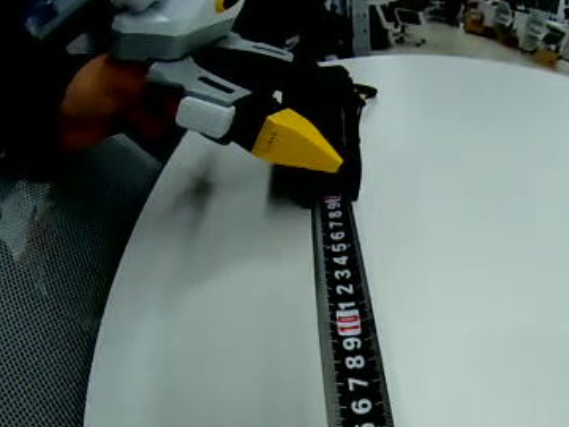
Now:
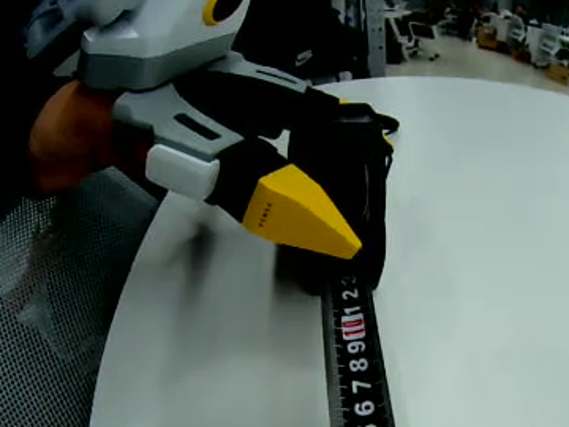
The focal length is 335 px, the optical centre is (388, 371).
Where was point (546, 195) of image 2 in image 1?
[504, 142]
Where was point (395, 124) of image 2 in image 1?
[374, 91]
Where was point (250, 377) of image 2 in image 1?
[245, 277]
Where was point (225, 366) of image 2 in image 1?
[223, 272]
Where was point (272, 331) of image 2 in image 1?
[265, 243]
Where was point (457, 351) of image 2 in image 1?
[420, 248]
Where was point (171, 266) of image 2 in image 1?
[176, 210]
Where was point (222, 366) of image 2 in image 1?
[221, 272]
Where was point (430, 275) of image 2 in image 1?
[399, 198]
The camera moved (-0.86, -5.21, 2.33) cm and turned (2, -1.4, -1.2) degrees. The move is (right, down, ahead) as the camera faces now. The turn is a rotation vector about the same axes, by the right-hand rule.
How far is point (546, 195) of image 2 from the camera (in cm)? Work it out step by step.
In image 1: (504, 142)
Lens distortion: too large to triangulate
Depth by eye ≈ 19.9 cm
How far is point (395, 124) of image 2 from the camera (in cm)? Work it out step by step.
In image 1: (374, 91)
Lens distortion: too large to triangulate
Depth by eye ≈ 26.2 cm
